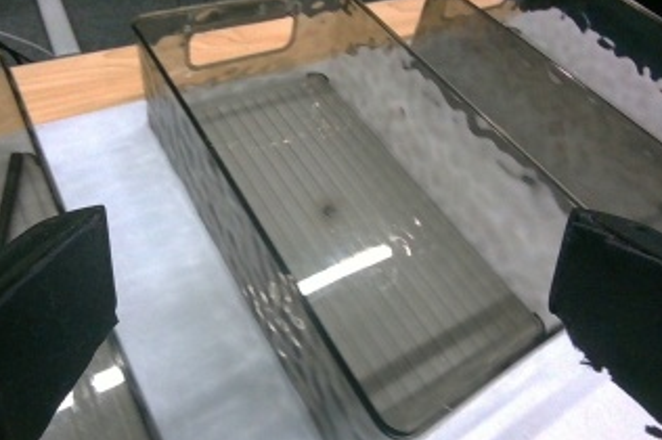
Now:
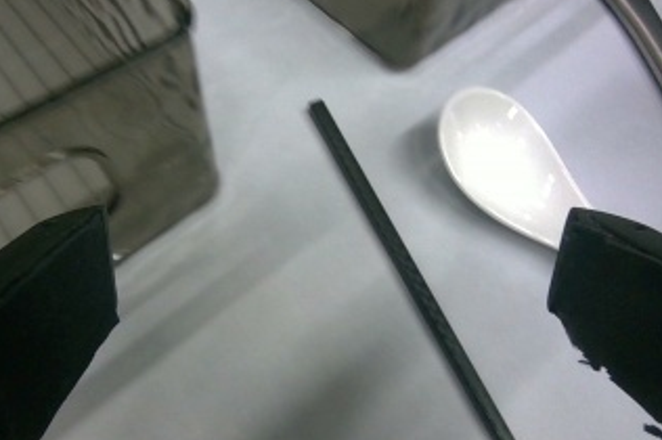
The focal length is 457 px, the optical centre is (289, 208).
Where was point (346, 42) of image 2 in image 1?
hidden
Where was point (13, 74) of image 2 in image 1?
[398, 222]
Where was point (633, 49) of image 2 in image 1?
out of view
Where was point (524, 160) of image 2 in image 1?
out of view
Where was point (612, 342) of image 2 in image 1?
on the gripper
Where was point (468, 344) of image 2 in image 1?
out of view
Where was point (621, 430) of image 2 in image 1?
out of view
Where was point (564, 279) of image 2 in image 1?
on the gripper
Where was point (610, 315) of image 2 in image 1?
on the gripper
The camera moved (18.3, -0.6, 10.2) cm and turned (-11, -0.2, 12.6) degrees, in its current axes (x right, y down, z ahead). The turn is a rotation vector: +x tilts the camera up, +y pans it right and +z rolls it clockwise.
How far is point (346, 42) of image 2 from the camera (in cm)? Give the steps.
In image 1: hidden, so can't triangulate
Depth ≈ 20.4 cm
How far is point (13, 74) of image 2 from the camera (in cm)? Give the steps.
In image 1: (398, 222)
Lens distortion: small
Corrected for the turn = (398, 222) rotated by (11, 0.2, -12.6) degrees = (392, 109)
Shift in x = 392 − 13 = 379 px
Pixels from centre = 392 − 289 = 103 px
Depth = (focal length × move right − pixels from centre × move ahead) / shift = (457 × 18.3 − 103 × 10.2) / 379 = (8363.1 − 1050.6) / 379 = 7312.5 / 379 = 19.3 cm
